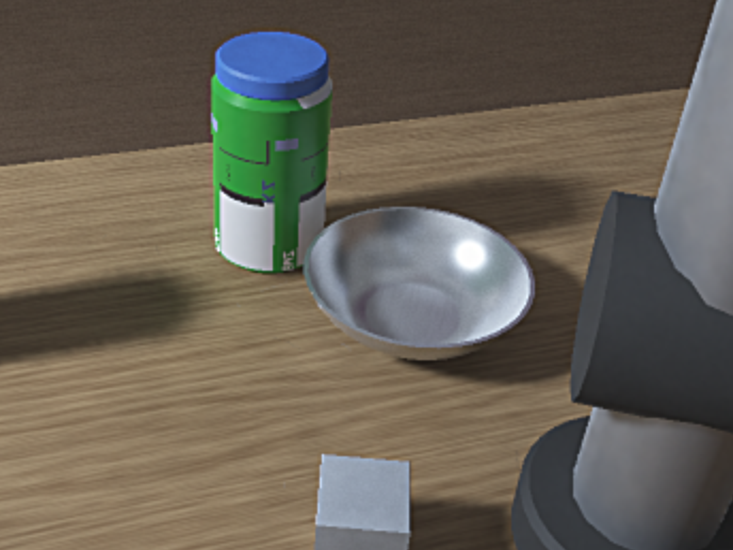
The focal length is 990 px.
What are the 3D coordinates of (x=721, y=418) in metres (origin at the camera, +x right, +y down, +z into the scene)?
(0.142, 0.058, 0.406)

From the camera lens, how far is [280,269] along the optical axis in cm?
67.1

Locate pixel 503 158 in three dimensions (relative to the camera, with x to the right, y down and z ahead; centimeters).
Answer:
(11.3, -9.7, 82.7)

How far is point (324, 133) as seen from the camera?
632 mm

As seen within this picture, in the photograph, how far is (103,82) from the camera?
2741mm

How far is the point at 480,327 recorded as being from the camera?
639 millimetres

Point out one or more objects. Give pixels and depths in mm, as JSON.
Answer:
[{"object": "jar", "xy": [269, 148], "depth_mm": 612}, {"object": "bowl", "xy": [418, 282], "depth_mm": 678}, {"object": "cube", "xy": [363, 521], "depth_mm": 464}]

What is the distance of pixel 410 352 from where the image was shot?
0.579m

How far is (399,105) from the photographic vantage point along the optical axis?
2751mm

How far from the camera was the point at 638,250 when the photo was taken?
395 mm

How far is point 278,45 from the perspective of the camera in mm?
625

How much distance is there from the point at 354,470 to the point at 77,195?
1.196 feet
